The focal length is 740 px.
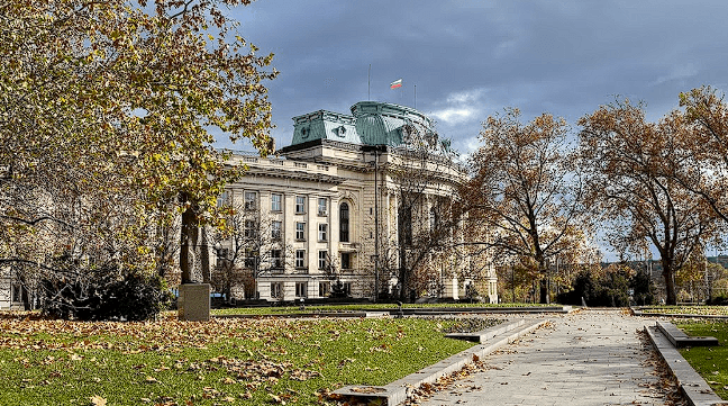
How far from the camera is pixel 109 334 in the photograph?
1592 centimetres

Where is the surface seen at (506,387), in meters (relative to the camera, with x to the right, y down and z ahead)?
(2.17, 2.81, 11.34)

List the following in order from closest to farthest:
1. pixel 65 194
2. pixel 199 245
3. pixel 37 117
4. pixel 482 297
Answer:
1. pixel 37 117
2. pixel 65 194
3. pixel 199 245
4. pixel 482 297

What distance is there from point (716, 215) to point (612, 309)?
7.28m

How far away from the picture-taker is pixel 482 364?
46.5ft

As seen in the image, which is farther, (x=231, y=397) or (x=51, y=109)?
(x=51, y=109)

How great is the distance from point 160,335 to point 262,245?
49514 millimetres

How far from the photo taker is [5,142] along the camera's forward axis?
1398 cm

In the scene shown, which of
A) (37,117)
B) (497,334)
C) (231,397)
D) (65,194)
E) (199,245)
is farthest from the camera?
(199,245)

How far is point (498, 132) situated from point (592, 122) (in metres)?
5.82

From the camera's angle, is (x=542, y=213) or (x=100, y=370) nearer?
(x=100, y=370)

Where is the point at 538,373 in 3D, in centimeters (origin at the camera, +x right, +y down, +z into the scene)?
(301, 295, 1283)

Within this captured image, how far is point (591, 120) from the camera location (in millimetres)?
42406

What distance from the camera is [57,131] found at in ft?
43.9

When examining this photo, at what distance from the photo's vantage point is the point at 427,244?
51000mm

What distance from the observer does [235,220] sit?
58906 mm

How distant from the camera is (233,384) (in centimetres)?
971

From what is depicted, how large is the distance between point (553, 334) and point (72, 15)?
15374 mm

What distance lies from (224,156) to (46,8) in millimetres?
4766

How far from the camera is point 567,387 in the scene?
11227mm

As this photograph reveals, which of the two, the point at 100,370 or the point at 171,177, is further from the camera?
the point at 171,177

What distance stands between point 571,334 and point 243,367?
13533 millimetres

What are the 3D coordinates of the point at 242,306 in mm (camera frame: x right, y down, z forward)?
(-7968, 6756, 48594)
